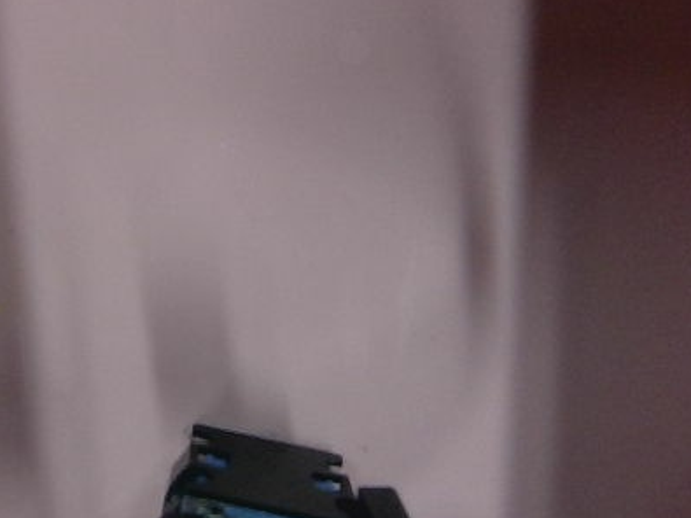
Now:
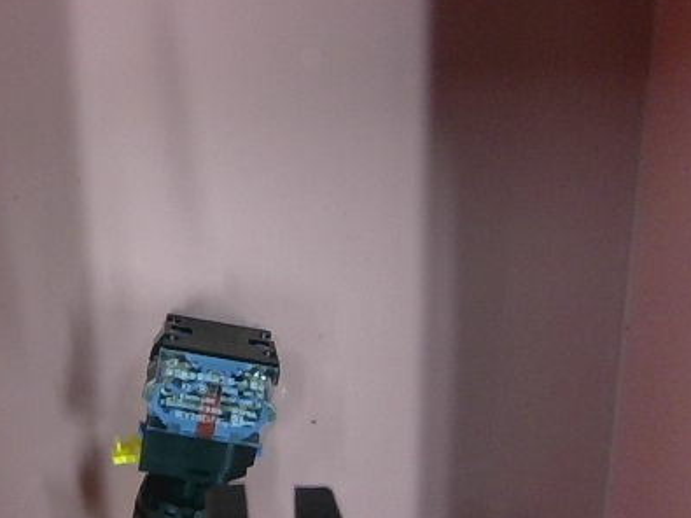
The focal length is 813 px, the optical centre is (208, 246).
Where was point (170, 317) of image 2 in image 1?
[197, 430]
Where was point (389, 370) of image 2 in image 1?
[497, 502]
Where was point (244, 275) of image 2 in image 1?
[297, 372]
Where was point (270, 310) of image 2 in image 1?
[333, 421]
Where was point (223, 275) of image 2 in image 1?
[268, 372]
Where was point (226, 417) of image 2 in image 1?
out of view
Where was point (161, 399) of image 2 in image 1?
out of view
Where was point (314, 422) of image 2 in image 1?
out of view
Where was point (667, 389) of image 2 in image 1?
out of view
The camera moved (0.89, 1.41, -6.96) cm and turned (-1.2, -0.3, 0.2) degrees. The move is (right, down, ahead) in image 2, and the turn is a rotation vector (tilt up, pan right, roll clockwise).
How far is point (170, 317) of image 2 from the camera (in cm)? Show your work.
Match in image 1: (197, 430)
Lens distortion: small
Corrected for the turn = (197, 430) rotated by (1.2, 0.3, -0.2) degrees = (202, 412)
Disparity in y = 412 - 317 = 95 px
Pixels from centre = 412 - 246 = 166 px
Depth = (focal length * move down - pixels from centre * move ahead) / disparity = (813 * 1.41 - 166 * (-6.96)) / 95 = (1146.33 - (-1155.36)) / 95 = 2301.69 / 95 = 24.2 cm
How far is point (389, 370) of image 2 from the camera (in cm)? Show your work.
Match in image 1: (497, 502)
Lens distortion: small
Corrected for the turn = (497, 502) rotated by (1.2, 0.3, -0.2) degrees = (501, 483)
Disparity in y = 483 - 370 = 113 px
Pixels from centre = 483 - 246 = 237 px
Depth = (focal length * move down - pixels from centre * move ahead) / disparity = (813 * 1.41 - 237 * (-6.96)) / 113 = (1146.33 - (-1649.52)) / 113 = 2795.85 / 113 = 24.7 cm
